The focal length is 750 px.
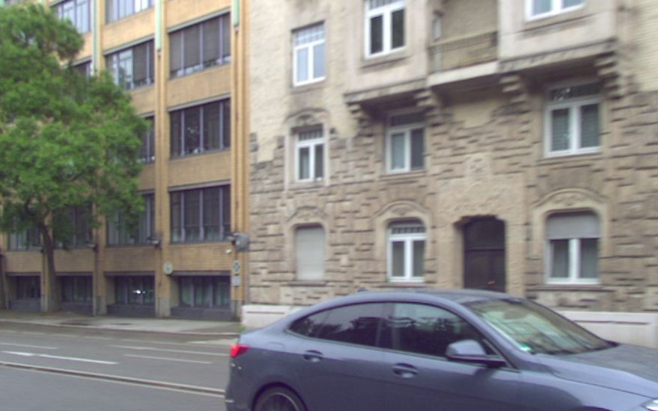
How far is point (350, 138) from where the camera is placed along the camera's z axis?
2463 centimetres

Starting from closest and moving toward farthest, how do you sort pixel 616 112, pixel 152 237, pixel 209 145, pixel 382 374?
pixel 382 374, pixel 616 112, pixel 209 145, pixel 152 237

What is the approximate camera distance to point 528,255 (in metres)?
20.2

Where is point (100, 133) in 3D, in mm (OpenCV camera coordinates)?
(-10521, -3210, 34718)

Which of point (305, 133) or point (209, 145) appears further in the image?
point (209, 145)

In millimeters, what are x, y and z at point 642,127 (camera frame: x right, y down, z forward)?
(7627, -1823, 18558)

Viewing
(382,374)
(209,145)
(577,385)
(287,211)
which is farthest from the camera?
(209,145)

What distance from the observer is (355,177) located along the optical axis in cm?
2427

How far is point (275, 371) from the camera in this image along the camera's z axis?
19.8ft

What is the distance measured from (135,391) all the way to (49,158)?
22685mm

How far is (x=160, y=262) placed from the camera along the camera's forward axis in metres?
38.6

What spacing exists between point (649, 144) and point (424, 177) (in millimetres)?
6439

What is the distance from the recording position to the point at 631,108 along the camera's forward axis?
61.6 ft

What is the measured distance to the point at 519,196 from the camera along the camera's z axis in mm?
20508

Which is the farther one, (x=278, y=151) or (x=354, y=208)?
(x=278, y=151)

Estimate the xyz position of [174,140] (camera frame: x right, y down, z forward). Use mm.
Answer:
(-8099, -3288, 39291)

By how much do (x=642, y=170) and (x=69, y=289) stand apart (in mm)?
36494

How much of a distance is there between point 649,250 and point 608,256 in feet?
3.30

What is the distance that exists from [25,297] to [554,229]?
39915 mm

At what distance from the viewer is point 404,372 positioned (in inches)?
209

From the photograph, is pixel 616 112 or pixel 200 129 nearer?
pixel 616 112

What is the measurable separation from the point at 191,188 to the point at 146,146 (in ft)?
16.9

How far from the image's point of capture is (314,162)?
85.3 feet
